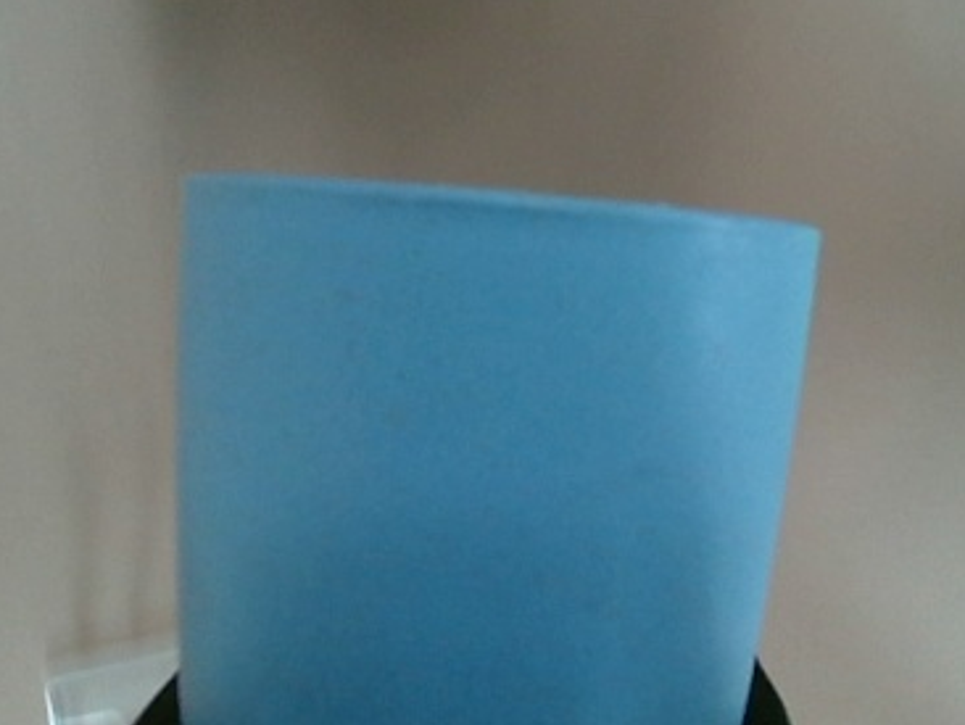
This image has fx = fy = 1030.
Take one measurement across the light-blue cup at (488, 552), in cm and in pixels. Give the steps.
Actual size ≈ 6.3 cm
Edge pixels: (181, 542), (771, 563)
Size in the image = √((771 − 181)² + (563 − 542)²) = 590 px
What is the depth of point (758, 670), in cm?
14.5
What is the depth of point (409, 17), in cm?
36.3
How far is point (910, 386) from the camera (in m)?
0.538
